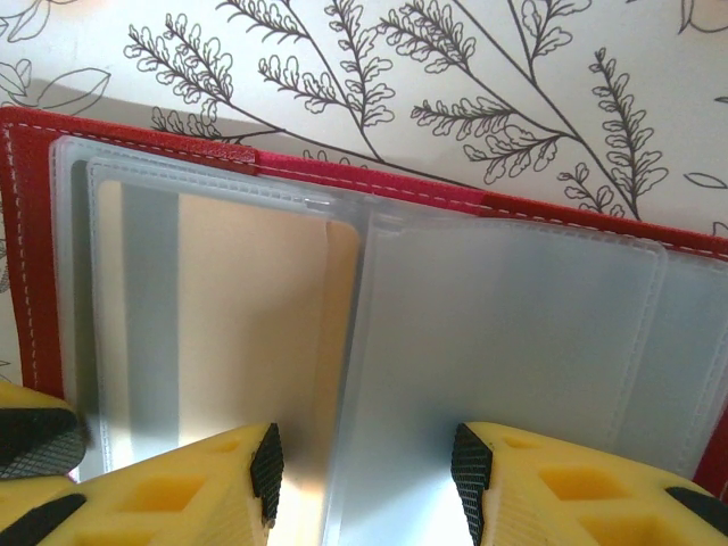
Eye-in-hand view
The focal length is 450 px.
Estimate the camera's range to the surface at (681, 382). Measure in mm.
78 mm or so.
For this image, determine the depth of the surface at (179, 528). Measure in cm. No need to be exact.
Its depth is about 6 cm.
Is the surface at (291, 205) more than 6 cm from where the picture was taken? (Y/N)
Y
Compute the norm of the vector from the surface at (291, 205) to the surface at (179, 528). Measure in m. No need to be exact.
0.05 m
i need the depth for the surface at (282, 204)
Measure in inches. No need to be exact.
Roughly 3 in from the viewpoint.
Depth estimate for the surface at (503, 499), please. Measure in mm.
It's roughly 71 mm from the lens.
